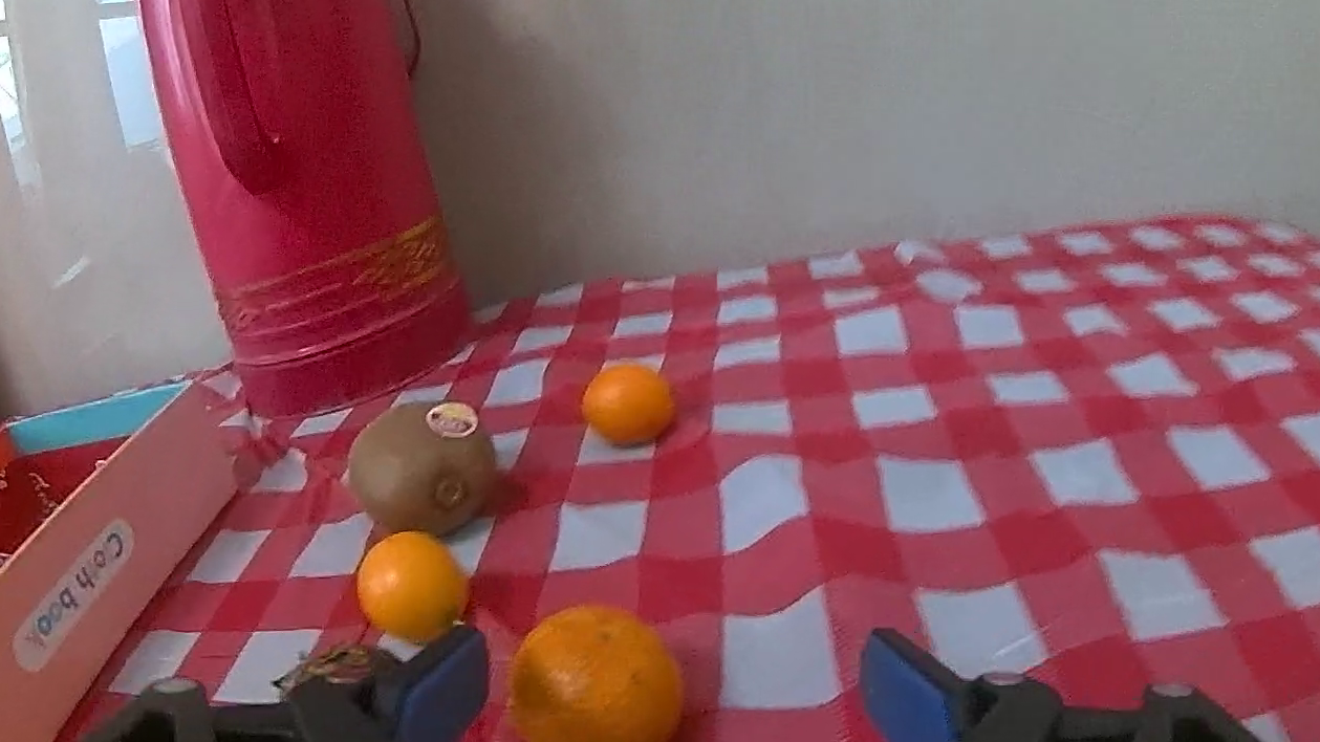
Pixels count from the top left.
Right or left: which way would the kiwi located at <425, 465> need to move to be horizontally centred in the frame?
Right

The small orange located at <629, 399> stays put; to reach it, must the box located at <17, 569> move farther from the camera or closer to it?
Farther

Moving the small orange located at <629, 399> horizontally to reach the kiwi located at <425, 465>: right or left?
Left

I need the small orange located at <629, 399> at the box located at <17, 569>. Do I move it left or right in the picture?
Left

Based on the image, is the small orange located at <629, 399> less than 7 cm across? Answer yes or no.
Yes

